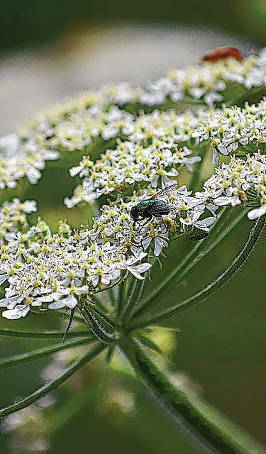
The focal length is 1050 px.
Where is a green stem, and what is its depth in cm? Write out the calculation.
Location: (214, 283)
Edges: (131, 328), (264, 222)
Size in pixels = √((264 - 131)² + (328 - 222)²) = 170 px
Physical size ≈ 3.1 cm
Depth = focal length · physical size / size in pixels = 1050 · 3.1 / 170 = 19.1 cm
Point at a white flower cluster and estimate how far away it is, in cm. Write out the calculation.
Location: (155, 226)
Edges: (80, 234), (215, 209)
Size in pixels = √((215 - 80)² + (234 - 209)²) = 137 px
Physical size ≈ 2.5 cm
Depth = focal length · physical size / size in pixels = 1050 · 2.5 / 137 = 19.2 cm
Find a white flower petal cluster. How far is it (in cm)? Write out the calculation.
Location: (130, 168)
Edges: (64, 200), (191, 152)
Size in pixels = √((191 - 64)² + (200 - 152)²) = 136 px
Physical size ≈ 2.8 cm
Depth = focal length · physical size / size in pixels = 1050 · 2.8 / 136 = 21.6 cm
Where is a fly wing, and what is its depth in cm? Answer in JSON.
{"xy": [165, 191], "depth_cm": 19.5}
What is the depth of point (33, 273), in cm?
19.1
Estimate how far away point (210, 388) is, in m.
0.290
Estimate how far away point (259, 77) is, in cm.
24.6
